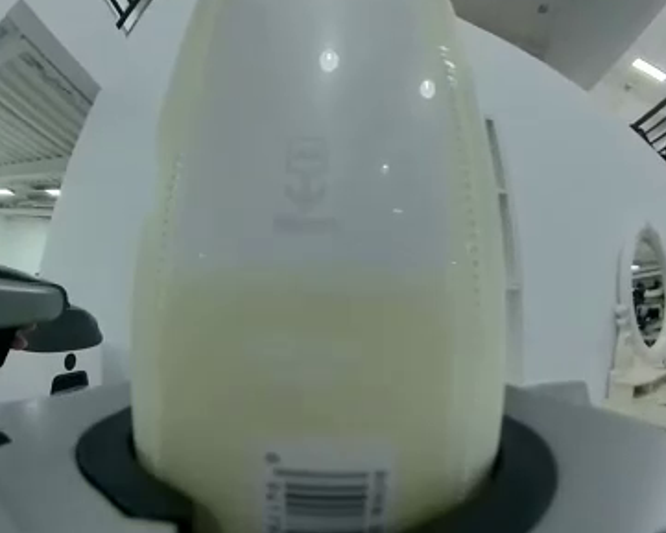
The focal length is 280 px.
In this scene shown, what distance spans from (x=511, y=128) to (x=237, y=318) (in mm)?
1550

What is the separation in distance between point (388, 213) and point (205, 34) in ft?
0.243

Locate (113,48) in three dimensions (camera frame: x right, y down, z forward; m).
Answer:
(-1.497, -1.467, 1.217)

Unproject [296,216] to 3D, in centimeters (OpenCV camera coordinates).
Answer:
(-0.8, -1.1, 6.1)

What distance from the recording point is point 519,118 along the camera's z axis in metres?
1.160

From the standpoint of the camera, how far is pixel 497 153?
0.882m

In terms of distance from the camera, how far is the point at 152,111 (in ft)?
3.860

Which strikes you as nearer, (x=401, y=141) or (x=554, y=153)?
(x=401, y=141)

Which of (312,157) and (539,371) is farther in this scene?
(539,371)

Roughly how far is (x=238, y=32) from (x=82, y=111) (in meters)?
2.356

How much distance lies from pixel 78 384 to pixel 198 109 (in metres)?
1.086

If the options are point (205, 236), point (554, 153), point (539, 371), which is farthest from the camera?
point (554, 153)

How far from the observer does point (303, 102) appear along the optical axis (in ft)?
0.206

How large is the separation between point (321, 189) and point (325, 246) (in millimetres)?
13

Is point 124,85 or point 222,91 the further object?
point 124,85

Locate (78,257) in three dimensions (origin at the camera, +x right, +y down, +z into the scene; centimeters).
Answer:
(-121.9, -1.0, 103.4)

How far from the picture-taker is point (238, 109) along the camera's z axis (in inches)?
2.39

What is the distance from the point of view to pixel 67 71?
1004 mm

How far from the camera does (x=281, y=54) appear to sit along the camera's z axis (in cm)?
6.3

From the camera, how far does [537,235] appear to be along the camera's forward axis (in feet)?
3.297

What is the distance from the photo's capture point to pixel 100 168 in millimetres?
1123

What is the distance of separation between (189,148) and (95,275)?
4.658 ft

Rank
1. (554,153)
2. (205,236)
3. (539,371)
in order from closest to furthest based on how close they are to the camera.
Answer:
(205,236), (539,371), (554,153)
